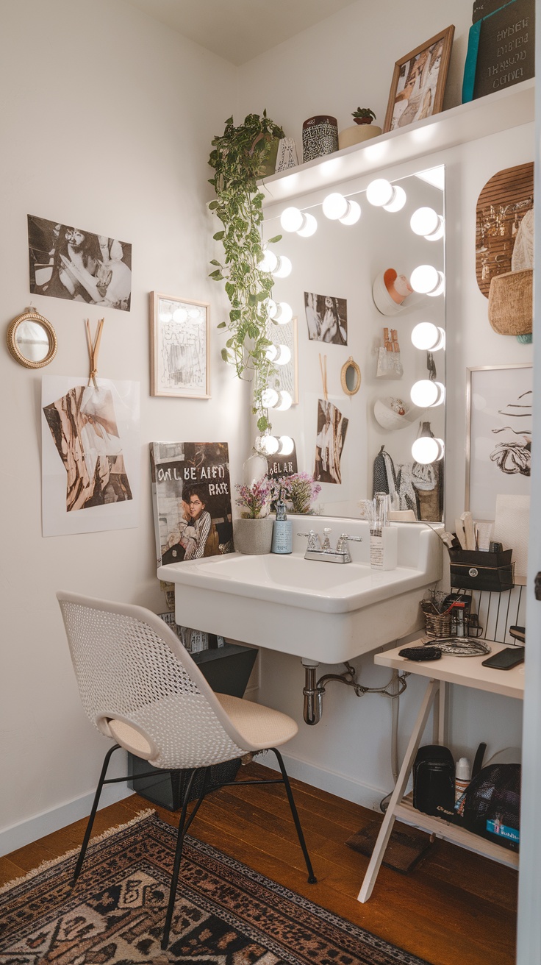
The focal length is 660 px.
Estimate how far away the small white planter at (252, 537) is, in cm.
244.5
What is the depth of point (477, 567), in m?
1.857
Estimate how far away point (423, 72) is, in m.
2.018
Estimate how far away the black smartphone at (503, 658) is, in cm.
171.9
